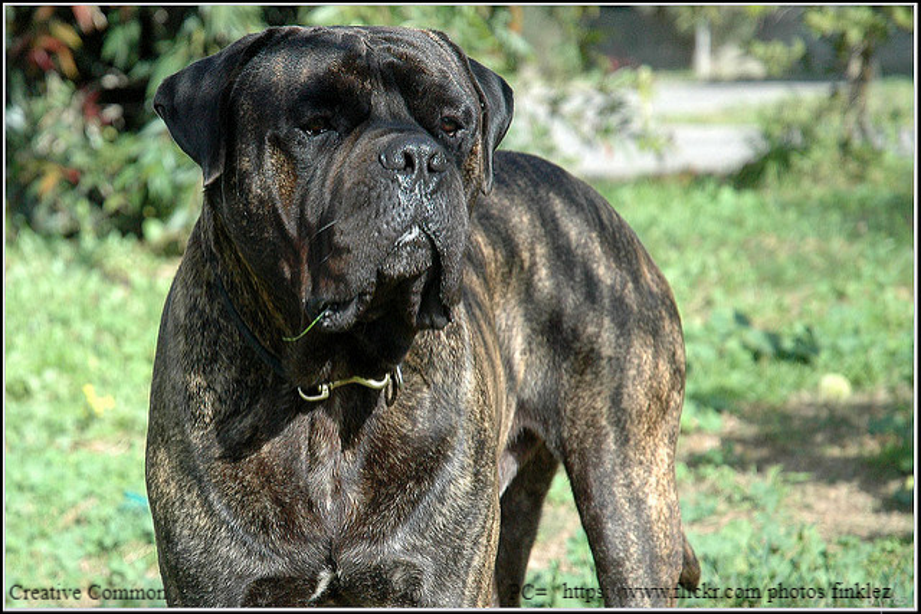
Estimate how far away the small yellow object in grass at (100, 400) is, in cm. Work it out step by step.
Endpoints: (81, 389), (114, 408)
Actual span ≈ 19.4 cm
Span in pixels = √((114 - 81)² + (408 - 389)²) = 38 px
Focal length ≈ 1080 px
Distance = focal length · actual span / span in pixels = 1080 · 19.4 / 38 = 551.4 cm
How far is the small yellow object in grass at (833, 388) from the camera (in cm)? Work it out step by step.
Endpoints: (817, 387), (852, 387)
Actual span ≈ 18.9 cm
Span in pixels = 852 - 817 = 35 px
Distance = focal length · actual span / span in pixels = 1080 · 18.9 / 35 = 583.2 cm
